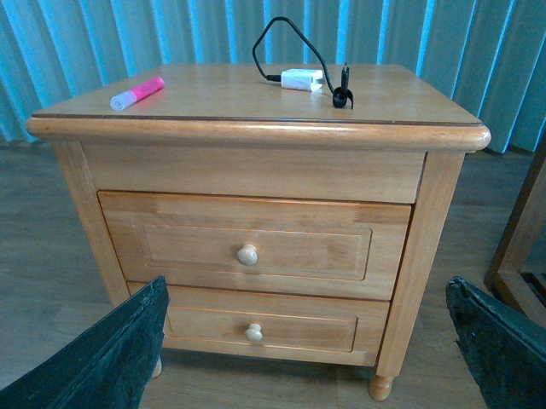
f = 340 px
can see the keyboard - No.
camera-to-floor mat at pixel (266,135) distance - Floor mat not visible.
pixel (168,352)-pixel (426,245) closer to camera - Pixel (426,245).
